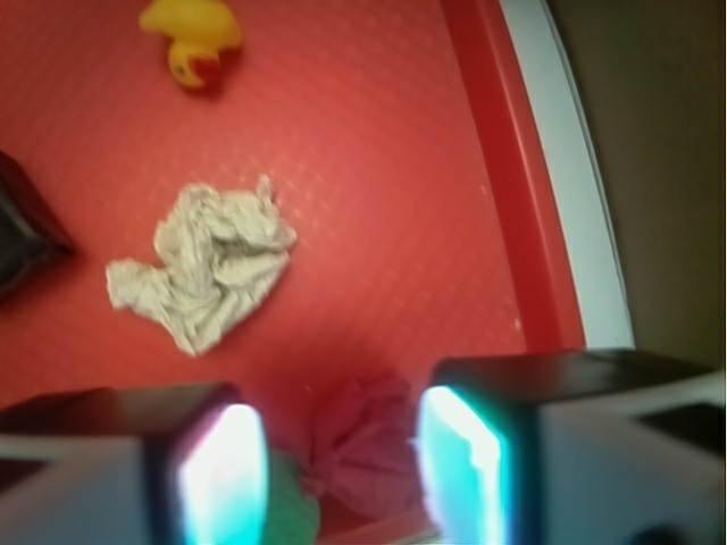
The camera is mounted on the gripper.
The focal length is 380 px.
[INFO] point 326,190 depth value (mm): 160
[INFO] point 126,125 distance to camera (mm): 150
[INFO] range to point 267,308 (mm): 156
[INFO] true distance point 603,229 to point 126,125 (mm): 224
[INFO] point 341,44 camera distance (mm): 164
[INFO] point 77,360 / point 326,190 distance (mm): 124
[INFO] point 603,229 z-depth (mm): 178
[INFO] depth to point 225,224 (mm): 145
